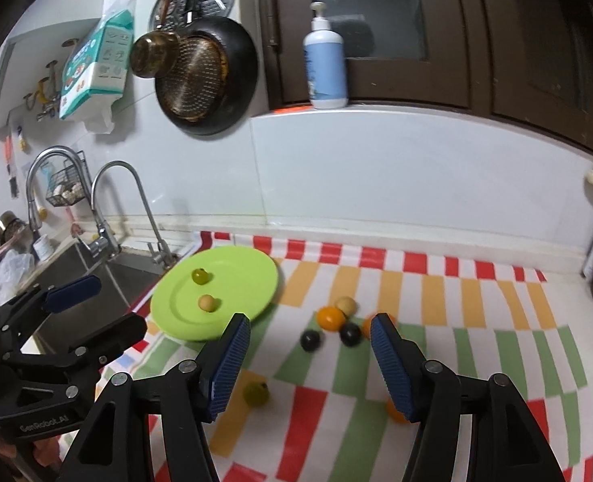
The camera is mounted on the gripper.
pixel (189, 74) depth value:
0.310 m
Euclidean distance pixel (209, 147) to pixel (497, 258):
0.566 m
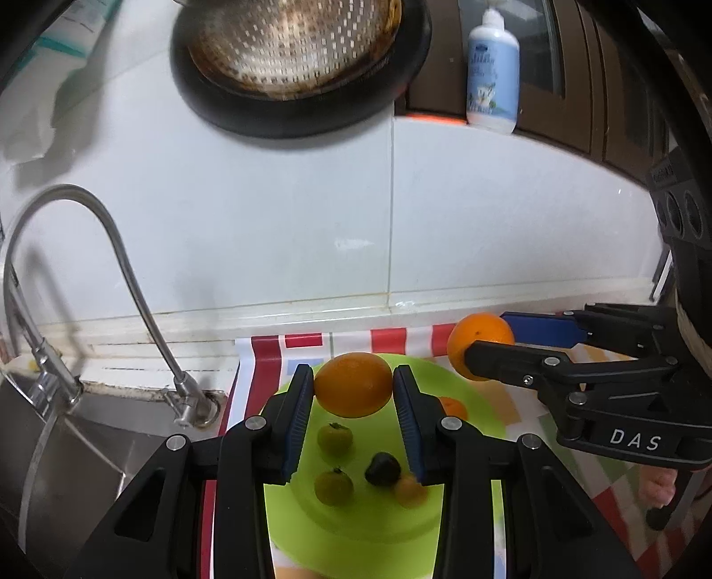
pixel (509, 469) depth value:
0.060 m
Euclidean distance pixel (312, 250) to pixel (457, 123):
0.193 m
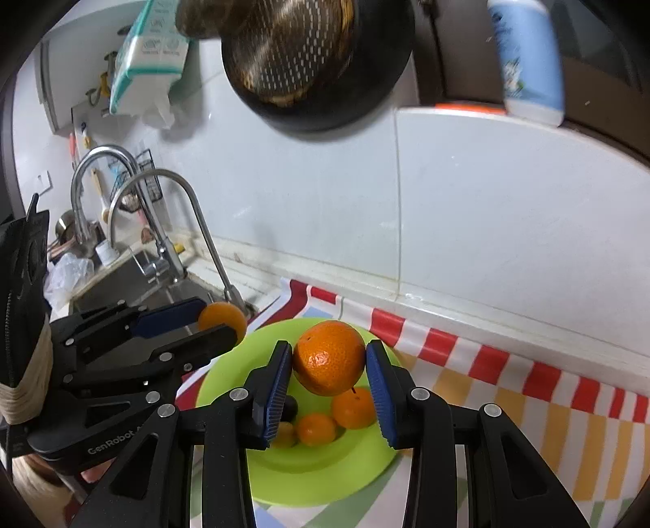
pixel (409, 216) depth value:
0.227 m
Euclidean distance pixel (276, 310) to pixel (199, 348):
0.240 m
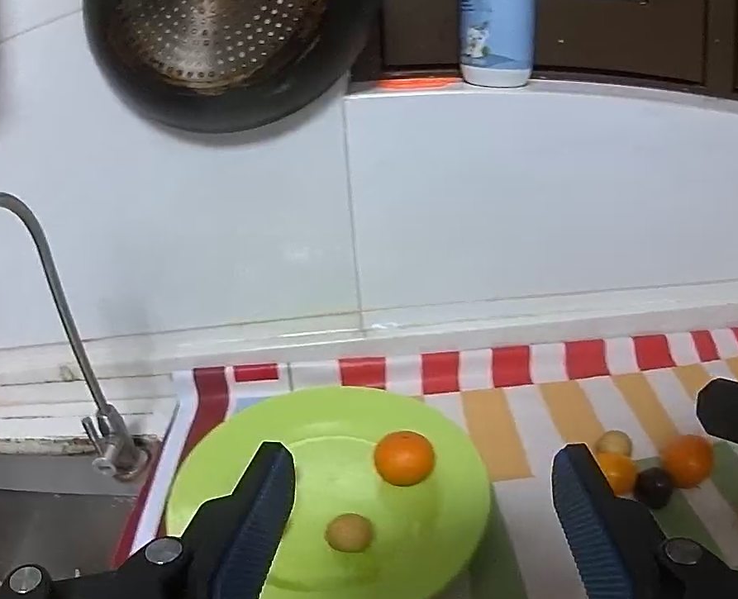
pixel (159, 510) depth value:
0.330 m
Euclidean distance pixel (66, 104) to pixel (688, 461):
0.544 m
